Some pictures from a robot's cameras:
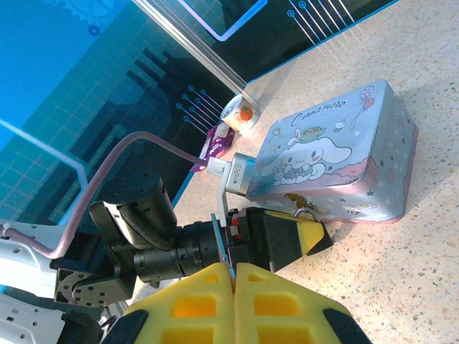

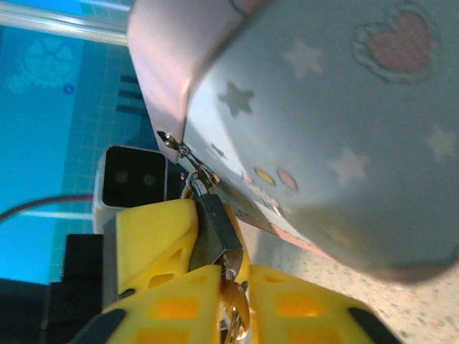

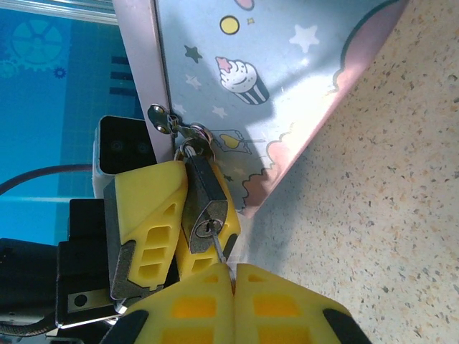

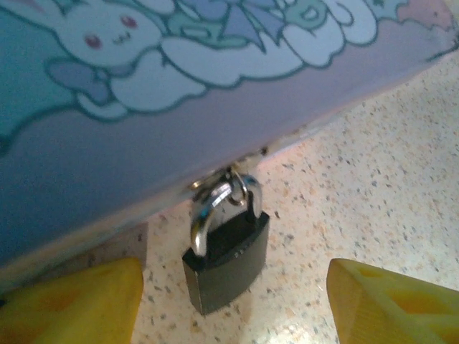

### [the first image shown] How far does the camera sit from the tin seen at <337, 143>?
Around 0.281 m.

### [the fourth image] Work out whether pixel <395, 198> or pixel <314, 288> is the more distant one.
Pixel <395, 198>, it's more distant.

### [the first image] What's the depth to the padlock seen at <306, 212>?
0.303 m, roughly.

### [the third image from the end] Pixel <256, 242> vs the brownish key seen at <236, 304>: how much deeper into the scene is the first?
0.315 m farther.

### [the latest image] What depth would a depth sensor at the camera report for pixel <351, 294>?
0.076 m.

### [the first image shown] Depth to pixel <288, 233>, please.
It's about 0.274 m away.

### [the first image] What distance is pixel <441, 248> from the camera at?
Pixel <441, 248> sits about 0.225 m away.

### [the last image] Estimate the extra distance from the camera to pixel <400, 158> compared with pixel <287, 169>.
Looks like 0.040 m.

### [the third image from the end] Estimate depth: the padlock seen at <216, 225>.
It's roughly 0.095 m from the lens.

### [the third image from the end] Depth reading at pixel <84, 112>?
Pixel <84, 112> sits about 0.739 m away.

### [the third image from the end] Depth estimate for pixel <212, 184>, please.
Depth: 0.116 m.

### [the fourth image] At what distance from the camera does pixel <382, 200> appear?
About 0.159 m from the camera.

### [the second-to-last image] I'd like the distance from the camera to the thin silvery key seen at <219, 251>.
Maybe 0.112 m.

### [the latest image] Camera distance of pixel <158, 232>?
0.105 m or so.

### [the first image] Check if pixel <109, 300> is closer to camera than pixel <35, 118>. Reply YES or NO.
YES.

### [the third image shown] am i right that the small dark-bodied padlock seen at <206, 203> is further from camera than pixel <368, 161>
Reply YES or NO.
NO.

